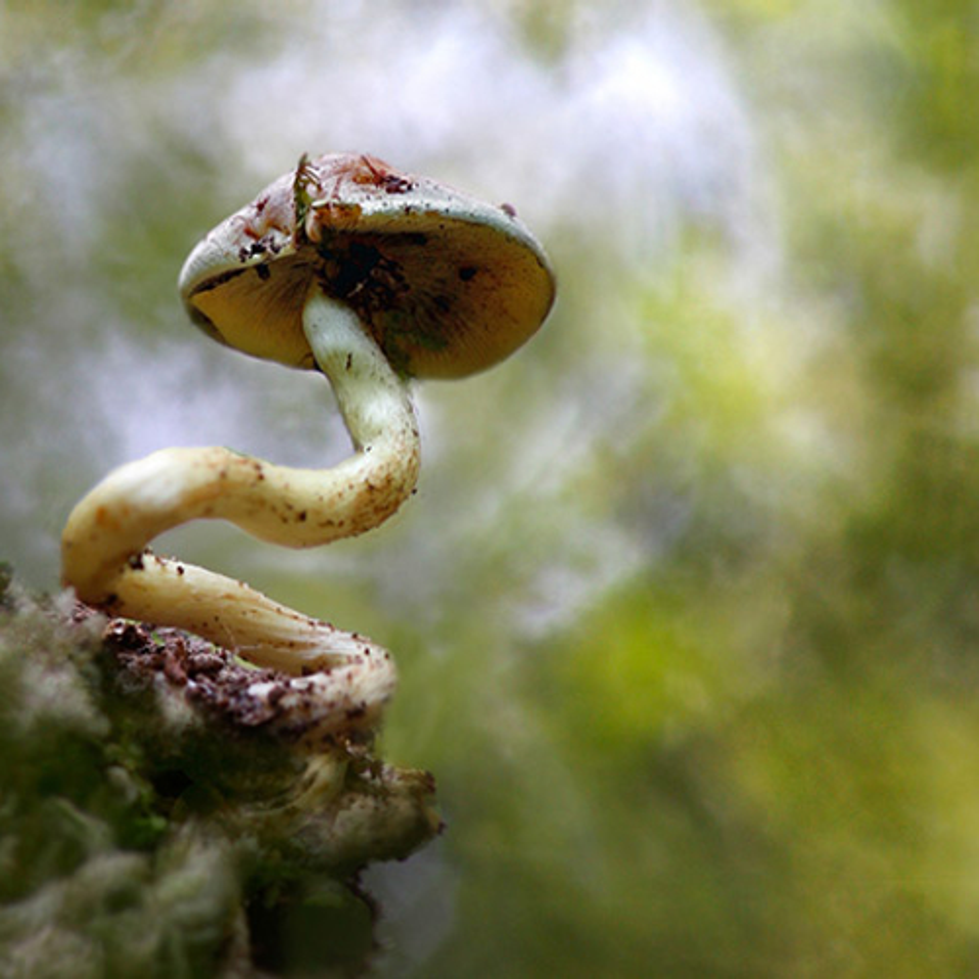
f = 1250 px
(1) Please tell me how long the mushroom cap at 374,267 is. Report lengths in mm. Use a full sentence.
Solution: The longest side of the mushroom cap at 374,267 is approximately 48 millimeters.
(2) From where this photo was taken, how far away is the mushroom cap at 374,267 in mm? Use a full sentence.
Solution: From the viewpoint of this photo, the mushroom cap at 374,267 is 169 millimeters away.
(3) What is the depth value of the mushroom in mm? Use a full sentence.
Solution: From the lens, the mushroom is about 166 millimeters away.
